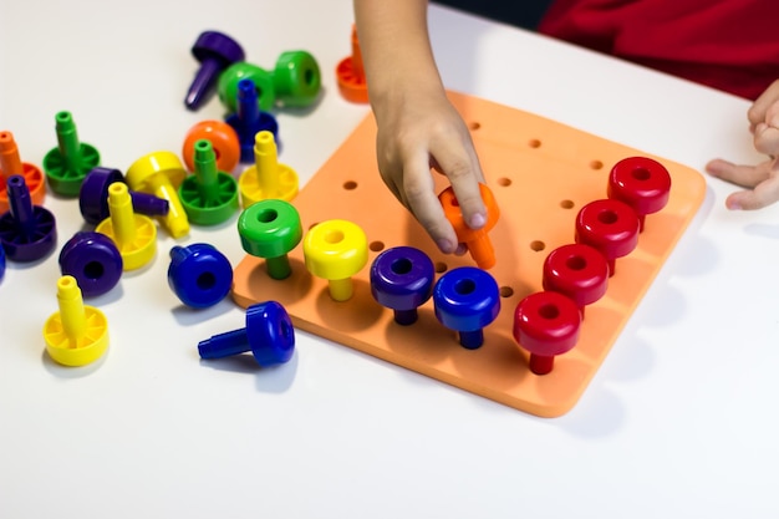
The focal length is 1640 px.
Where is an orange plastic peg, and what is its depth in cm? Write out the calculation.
Location: (468, 233)
Edges: (449, 186), (492, 266)
Span in the image = √((492 - 449)² + (266 - 186)²) = 91 px
Actual span ≈ 4.7 cm
Distance = focal length · actual span / span in the image = 1640 · 4.7 / 91 = 84.7 cm
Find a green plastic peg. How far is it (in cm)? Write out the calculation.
Location: (69, 158)
Edges: (67, 196), (69, 112)
Span in the image = √((69 - 67)² + (196 - 112)²) = 84 px
Actual span ≈ 4.7 cm
Distance = focal length · actual span / span in the image = 1640 · 4.7 / 84 = 91.8 cm
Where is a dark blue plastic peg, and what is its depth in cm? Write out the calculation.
Location: (256, 336)
Edges: (198, 351), (293, 327)
Span in the image = √((293 - 198)² + (351 - 327)²) = 98 px
Actual span ≈ 4.9 cm
Distance = focal length · actual span / span in the image = 1640 · 4.9 / 98 = 82.0 cm
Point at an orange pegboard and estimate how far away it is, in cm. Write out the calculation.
Location: (520, 242)
Edges: (233, 290), (688, 223)
Span in the image = √((688 - 233)² + (290 - 223)²) = 460 px
Actual span ≈ 24.9 cm
Distance = focal length · actual span / span in the image = 1640 · 24.9 / 460 = 88.8 cm
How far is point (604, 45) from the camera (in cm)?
108.0
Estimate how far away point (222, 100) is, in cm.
99.6
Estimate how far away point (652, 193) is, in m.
0.87
